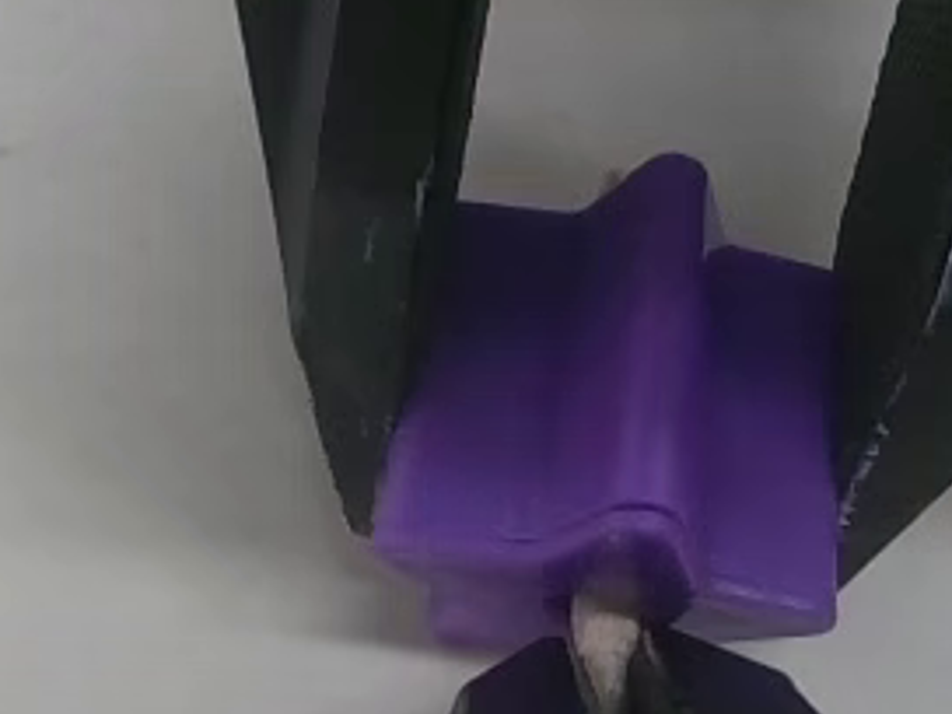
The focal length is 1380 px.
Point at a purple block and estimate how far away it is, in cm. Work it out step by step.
Position in the image: (614, 421)
Endpoints: (408, 403), (825, 396)
Size in pixels = √((825 - 408)² + (403 - 396)²) = 417 px
Physical size ≈ 2.8 cm
Depth = focal length × physical size / size in pixels = 1380 × 2.8 / 417 = 9.3 cm
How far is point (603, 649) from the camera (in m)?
0.092
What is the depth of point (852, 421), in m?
0.091
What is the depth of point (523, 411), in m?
0.092
